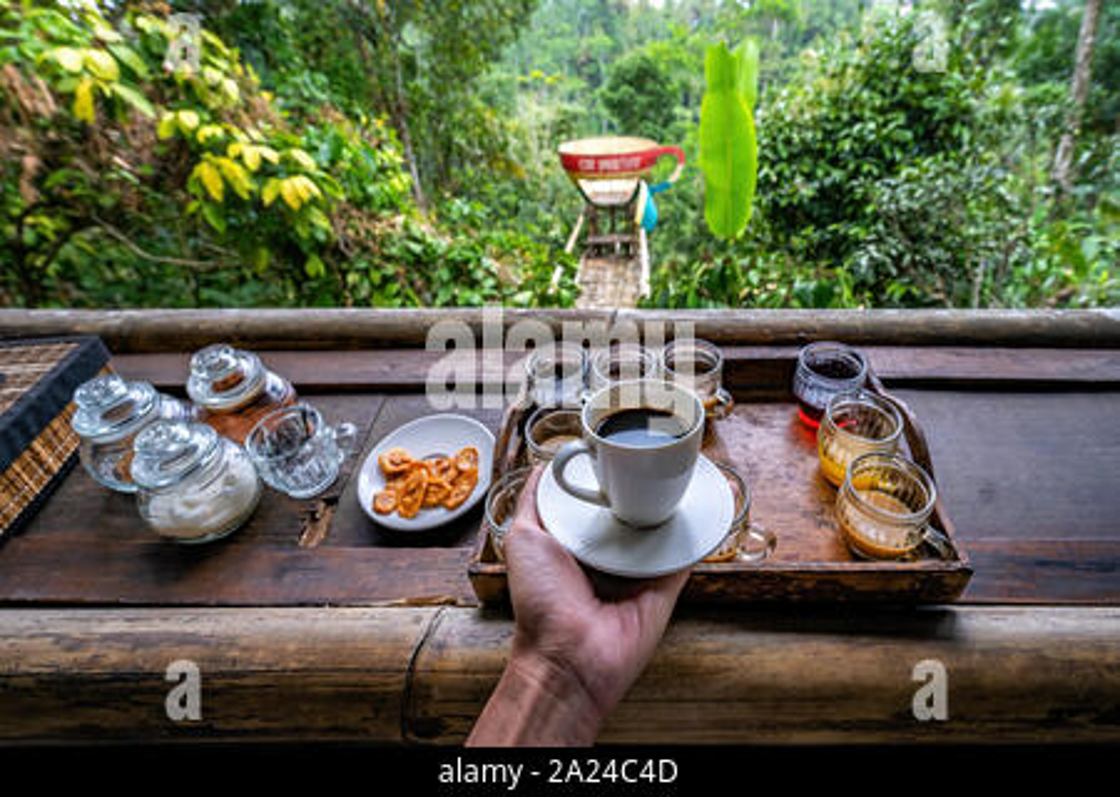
Could you estimate how far the white coffee cup @ column 635, row 466 is from the camera? (Unit: mm)
398 millimetres

Is the glass jar with lid @ column 192, row 481 more in the foreground than the white saucer @ column 630, row 541?
Nope

How far does the glass jar lid @ column 172, row 452 lie from the point of view of this shot? (Unit: mm)
530 millimetres

Estimate the camera's range to the wooden tray. (Unit: mm)
552 millimetres

Range to the small glass cup of coffee @ column 887, row 509? (Unit: mm)
521 millimetres

Distance between the white saucer @ column 630, row 541 and the white coffee cup @ column 635, row 466 please
(Unit: mm)
64 millimetres

Compute the depth of the surface at column 757, row 618 in camera coordinates. (Unit: mm)
471 millimetres

